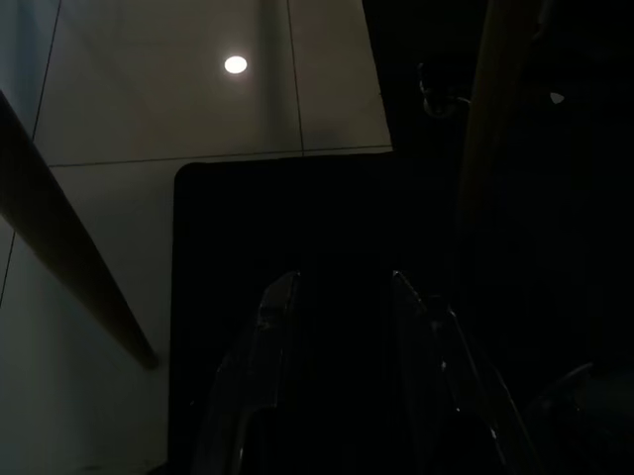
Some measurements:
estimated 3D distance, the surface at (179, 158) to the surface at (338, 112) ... 365 mm
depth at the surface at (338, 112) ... 896 mm
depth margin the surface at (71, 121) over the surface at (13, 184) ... 585 mm
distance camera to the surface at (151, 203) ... 809 mm
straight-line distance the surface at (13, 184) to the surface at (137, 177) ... 572 mm
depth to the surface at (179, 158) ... 847 mm
